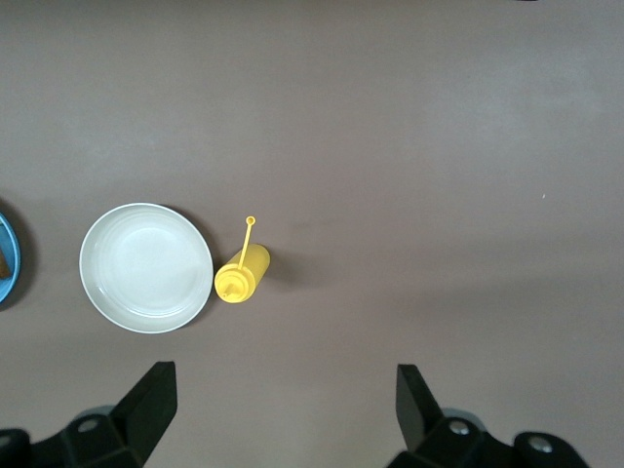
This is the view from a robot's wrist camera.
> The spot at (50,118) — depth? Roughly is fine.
Close to 54 centimetres.
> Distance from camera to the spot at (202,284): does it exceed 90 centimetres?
No.
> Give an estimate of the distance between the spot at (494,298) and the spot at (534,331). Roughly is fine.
It's about 9 centimetres.
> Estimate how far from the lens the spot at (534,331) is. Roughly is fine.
Depth: 59 centimetres.
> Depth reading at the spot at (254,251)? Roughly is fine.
About 52 centimetres from the camera.
